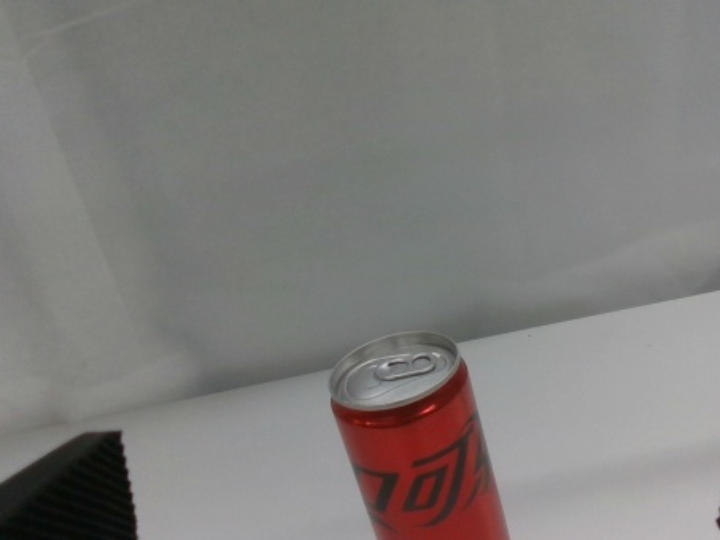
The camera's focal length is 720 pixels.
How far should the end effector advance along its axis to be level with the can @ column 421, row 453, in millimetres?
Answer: around 124 mm
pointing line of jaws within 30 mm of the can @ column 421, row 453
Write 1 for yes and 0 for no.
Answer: 0
